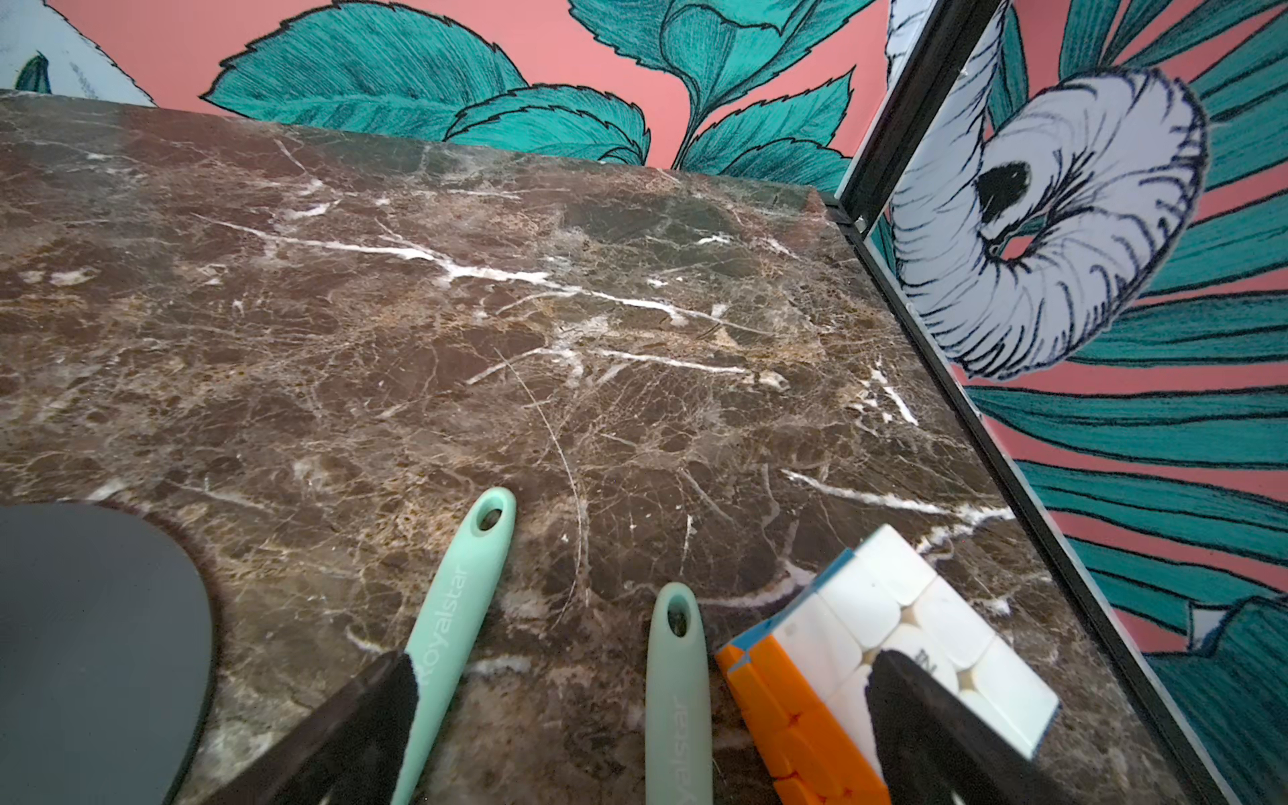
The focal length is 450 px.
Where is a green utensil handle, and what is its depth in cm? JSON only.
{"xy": [675, 705], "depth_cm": 14.1}
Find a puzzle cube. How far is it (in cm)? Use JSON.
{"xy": [907, 606], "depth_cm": 12.4}
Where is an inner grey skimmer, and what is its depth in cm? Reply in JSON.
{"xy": [455, 612], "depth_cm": 14.6}
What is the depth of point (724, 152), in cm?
41.2
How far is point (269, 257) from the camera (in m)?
0.244
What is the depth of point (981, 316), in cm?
33.6
